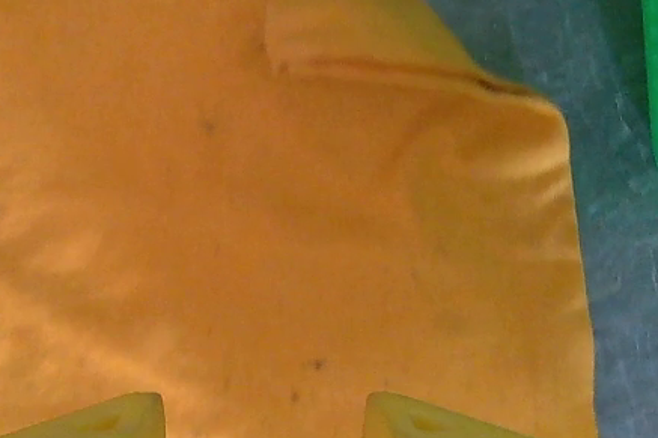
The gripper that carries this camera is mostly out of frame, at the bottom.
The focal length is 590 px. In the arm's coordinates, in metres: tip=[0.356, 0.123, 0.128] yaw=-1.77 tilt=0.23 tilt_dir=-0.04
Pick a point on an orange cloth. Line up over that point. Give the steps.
Orange cloth: pixel (77, 190)
Spot straight below the gripper: (277, 232)
Gap right in the image ≈ -0.067 m
Gap up in the image ≈ 0.014 m
Image right, in the arm's axes = (cos(yaw), sin(yaw)) = (cos(-1.77), sin(-1.77)) = (-0.198, -0.980)
Image up, in the arm's axes = (-sin(yaw), cos(yaw)) = (0.980, -0.198)
Move = gap right × image right + gap up × image up = -0.067 × (-0.198, -0.980) + 0.014 × (0.980, -0.198) = (0.027, 0.063) m
Goal = tip + move = (0.356, 0.123) + (0.027, 0.063) = (0.383, 0.186) m
Length of the move = √(0.027² + 0.063²) = 0.069 m
Lined up to begin with (within 0.02 m)? 0.069 ≥ 0.02, so no
